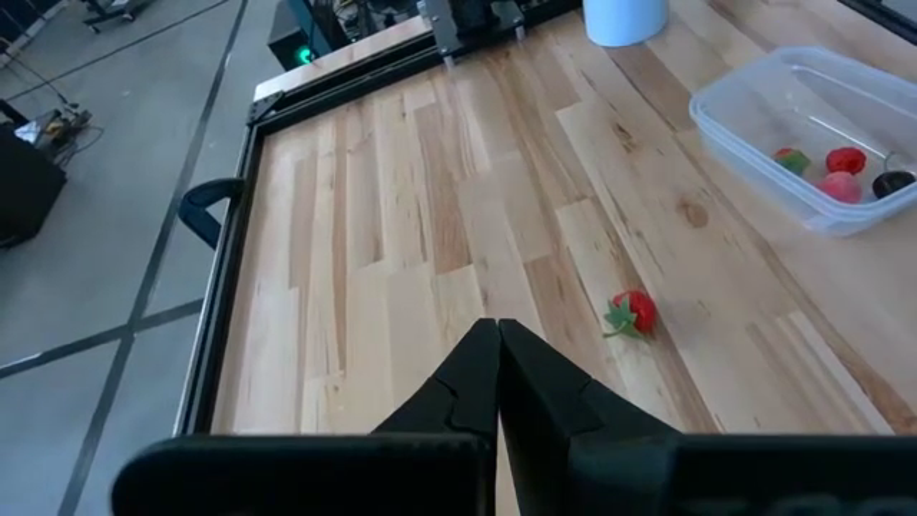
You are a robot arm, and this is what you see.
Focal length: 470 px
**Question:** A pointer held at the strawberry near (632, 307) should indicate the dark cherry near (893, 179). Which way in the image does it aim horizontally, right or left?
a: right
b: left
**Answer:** a

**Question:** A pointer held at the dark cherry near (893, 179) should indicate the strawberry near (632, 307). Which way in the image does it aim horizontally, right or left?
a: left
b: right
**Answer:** a

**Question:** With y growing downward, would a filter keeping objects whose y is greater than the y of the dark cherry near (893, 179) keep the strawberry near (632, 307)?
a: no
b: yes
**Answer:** b

